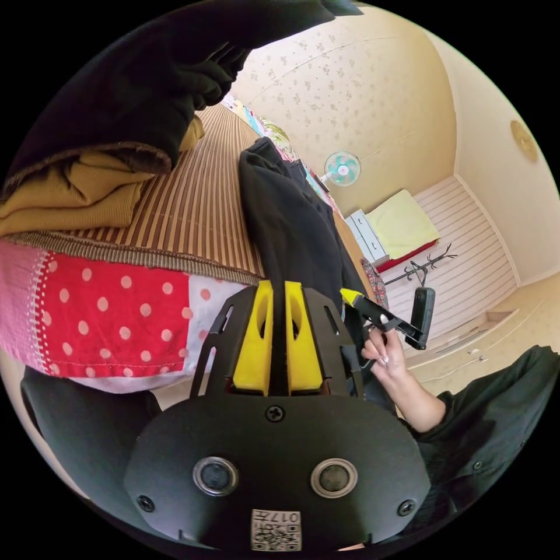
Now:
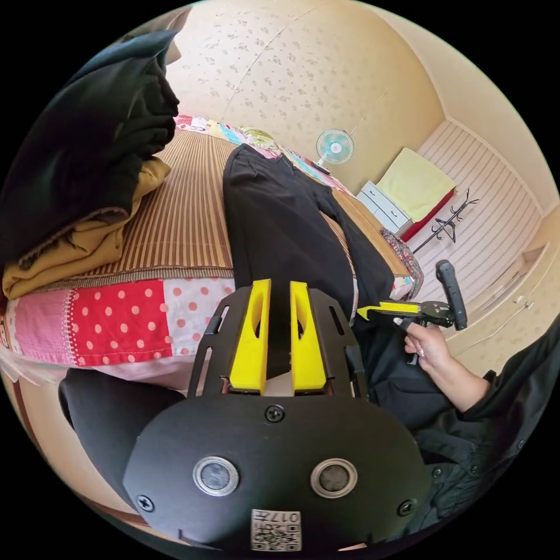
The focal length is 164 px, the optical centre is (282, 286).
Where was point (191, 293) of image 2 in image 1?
[220, 299]
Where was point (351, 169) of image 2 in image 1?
[348, 194]
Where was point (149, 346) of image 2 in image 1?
[156, 360]
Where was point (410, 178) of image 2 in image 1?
[398, 218]
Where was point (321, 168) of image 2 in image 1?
[322, 184]
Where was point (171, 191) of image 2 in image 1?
[200, 160]
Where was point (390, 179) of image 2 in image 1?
[380, 214]
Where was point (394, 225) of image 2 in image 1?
[371, 256]
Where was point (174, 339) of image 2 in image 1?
[189, 353]
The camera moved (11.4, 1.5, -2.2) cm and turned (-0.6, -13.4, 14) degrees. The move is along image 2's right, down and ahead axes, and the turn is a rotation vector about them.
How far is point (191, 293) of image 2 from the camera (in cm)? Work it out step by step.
Match in image 1: (220, 299)
Lens distortion: too large to triangulate
Estimated depth: about 22.5 cm
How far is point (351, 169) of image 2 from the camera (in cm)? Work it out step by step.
Match in image 1: (348, 194)
Lens distortion: too large to triangulate
Estimated depth: about 228.9 cm
